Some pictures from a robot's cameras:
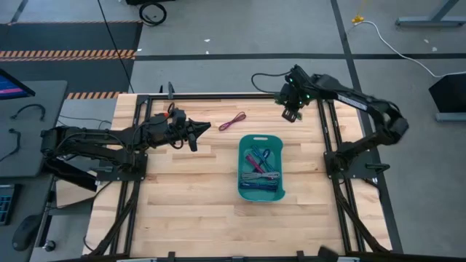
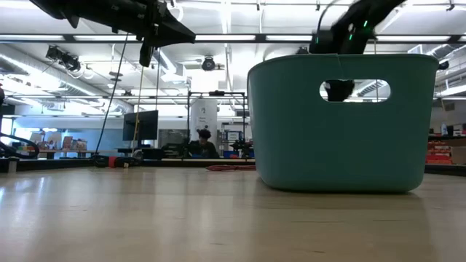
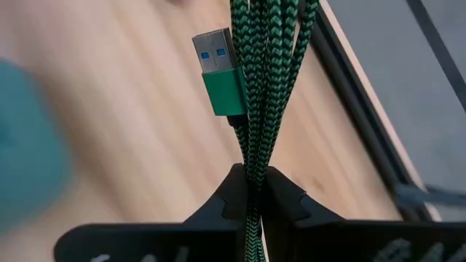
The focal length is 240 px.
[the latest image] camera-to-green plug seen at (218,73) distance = 0.08 metres
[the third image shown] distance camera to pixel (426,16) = 1.20 metres
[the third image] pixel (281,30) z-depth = 0.07 metres
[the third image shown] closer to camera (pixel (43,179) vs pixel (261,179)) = pixel (261,179)
